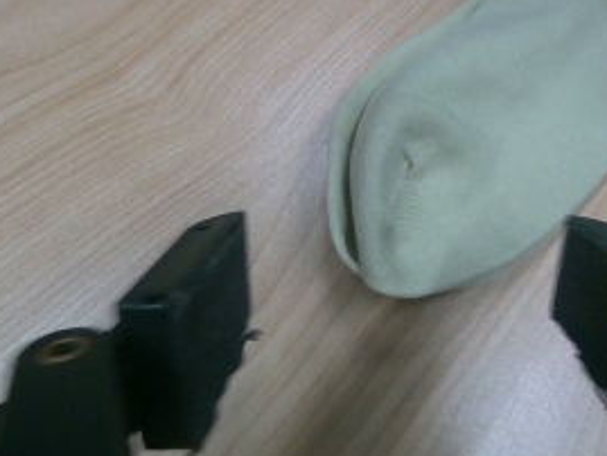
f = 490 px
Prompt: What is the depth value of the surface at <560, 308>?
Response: 3.6 inches

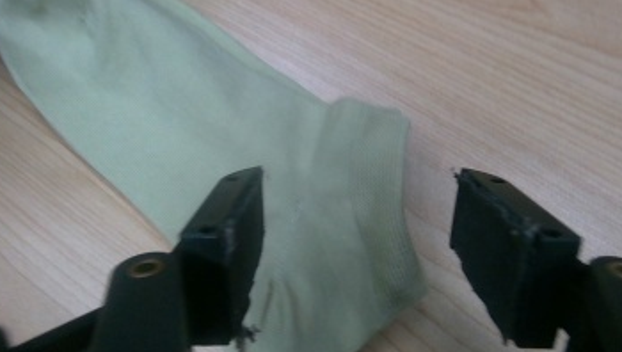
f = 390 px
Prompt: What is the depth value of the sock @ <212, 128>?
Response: 5.9 inches

